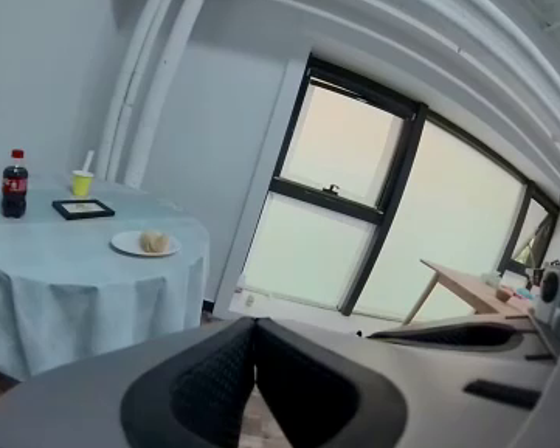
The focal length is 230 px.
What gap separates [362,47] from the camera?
3.676ft

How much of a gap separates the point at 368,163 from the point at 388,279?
95.6cm

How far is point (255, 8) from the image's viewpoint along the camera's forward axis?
3.234ft

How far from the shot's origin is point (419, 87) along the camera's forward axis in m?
1.280

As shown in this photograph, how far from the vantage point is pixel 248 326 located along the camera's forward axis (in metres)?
0.103

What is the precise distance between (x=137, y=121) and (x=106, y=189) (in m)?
0.369

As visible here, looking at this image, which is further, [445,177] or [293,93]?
[445,177]

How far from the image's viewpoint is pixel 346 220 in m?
1.710

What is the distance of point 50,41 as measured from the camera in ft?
1.704

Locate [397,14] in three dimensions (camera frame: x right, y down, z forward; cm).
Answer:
(68.0, -110.3, 94.8)

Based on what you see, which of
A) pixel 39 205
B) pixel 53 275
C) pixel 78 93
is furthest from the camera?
pixel 78 93

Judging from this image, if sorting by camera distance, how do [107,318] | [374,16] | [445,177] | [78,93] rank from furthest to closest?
[445,177] → [374,16] → [78,93] → [107,318]

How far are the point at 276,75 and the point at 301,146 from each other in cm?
54.4

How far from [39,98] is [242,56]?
101.0 centimetres

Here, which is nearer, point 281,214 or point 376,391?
point 376,391

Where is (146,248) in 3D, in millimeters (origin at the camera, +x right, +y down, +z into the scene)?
(-301, 60, 479)

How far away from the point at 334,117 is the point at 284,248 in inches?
39.15

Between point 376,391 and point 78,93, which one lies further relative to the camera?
point 78,93

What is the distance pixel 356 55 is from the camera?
1.167 meters

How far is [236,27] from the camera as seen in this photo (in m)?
1.003

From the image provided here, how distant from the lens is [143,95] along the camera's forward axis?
86.9cm

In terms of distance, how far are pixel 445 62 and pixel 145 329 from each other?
2013 mm

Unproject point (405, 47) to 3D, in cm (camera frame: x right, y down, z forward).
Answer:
(79.2, -103.7, 113.6)
